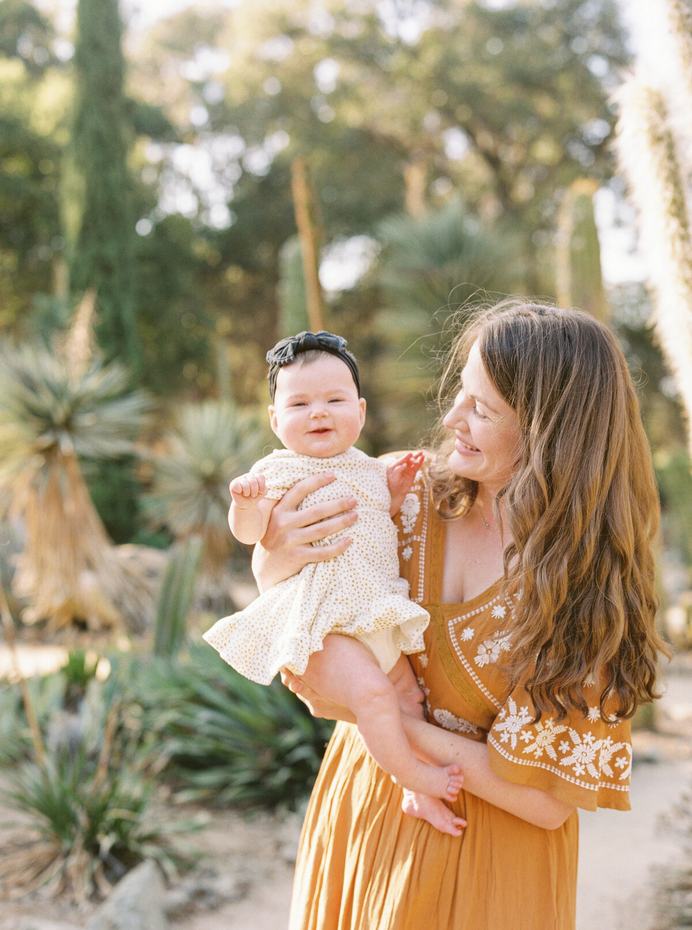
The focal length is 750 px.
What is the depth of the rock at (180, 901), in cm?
396.9
